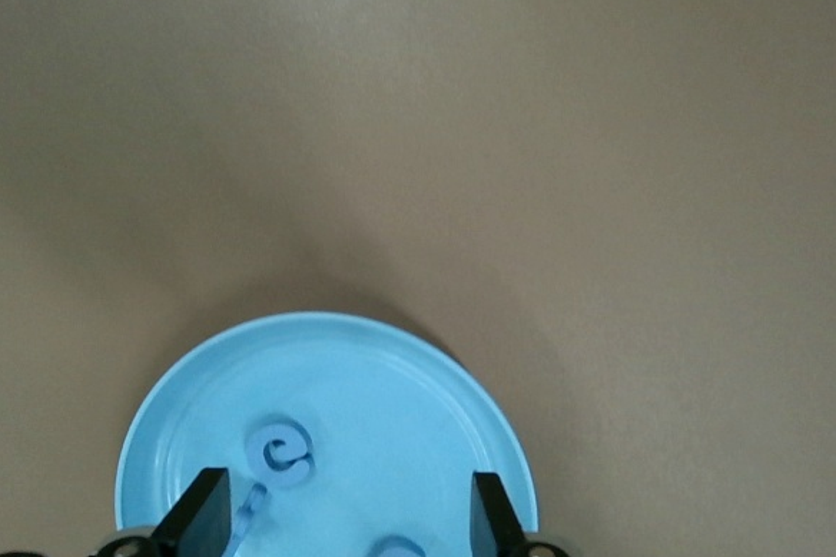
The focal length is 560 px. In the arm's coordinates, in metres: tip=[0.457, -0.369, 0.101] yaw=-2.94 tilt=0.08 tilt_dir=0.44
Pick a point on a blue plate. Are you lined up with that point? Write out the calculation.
Blue plate: at (401, 425)
Spot straight below the gripper: (379, 407)
Error right in the picture ≈ 0.010 m
Error up in the picture ≈ -0.009 m
Picture right, in the arm's axes = (cos(yaw), sin(yaw)) = (cos(-2.94), sin(-2.94)) = (-0.980, -0.200)
Picture up, in the arm's axes = (-sin(yaw), cos(yaw)) = (0.200, -0.980)
Move = error right × picture right + error up × picture up = 0.010 × (-0.980, -0.200) + (-0.009) × (0.200, -0.980) = (-0.012, 0.007) m
Goal = tip + move = (0.457, -0.369) + (-0.012, 0.007) = (0.445, -0.362) m
Length of the move = √((-0.012)² + 0.007²) = 0.014 m
Lined up (within 0.02 m)? 0.014 < 0.02, so yes
